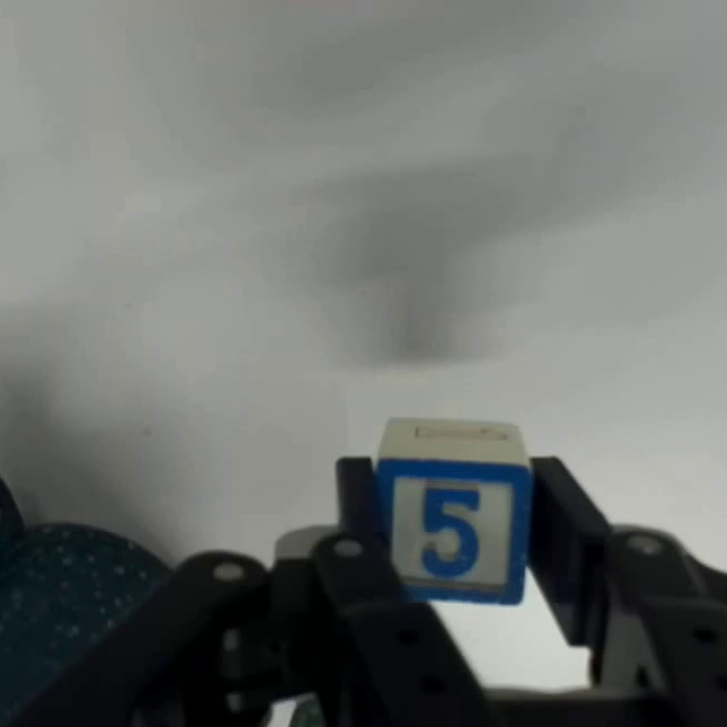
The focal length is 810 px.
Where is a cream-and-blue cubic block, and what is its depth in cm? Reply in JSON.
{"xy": [456, 533], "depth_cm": 15.6}
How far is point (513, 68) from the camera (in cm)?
19.6
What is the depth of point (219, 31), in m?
0.204
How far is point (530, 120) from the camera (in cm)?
19.9
